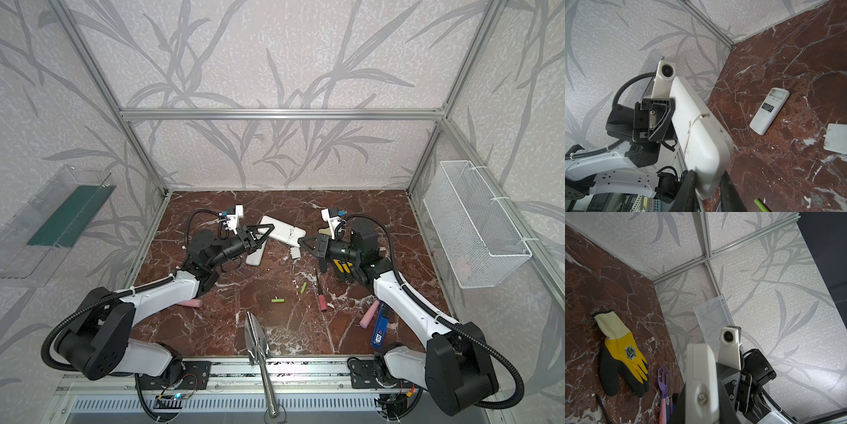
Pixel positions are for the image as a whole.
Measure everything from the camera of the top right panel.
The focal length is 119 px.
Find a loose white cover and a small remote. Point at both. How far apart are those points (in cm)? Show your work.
Loose white cover: at (839, 139), depth ≈ 20.9 cm
Small remote: at (768, 112), depth ≈ 33.6 cm
Difference in the image plane ≈ 7.2 cm
Depth difference = 33.6 - 20.9 = 12.7 cm
Total distance = √(difference in the image plane² + depth difference²) = √(7.2² + 12.7²) = 14.6 cm
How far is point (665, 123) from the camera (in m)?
0.166
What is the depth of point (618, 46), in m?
0.596
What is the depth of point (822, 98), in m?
0.258
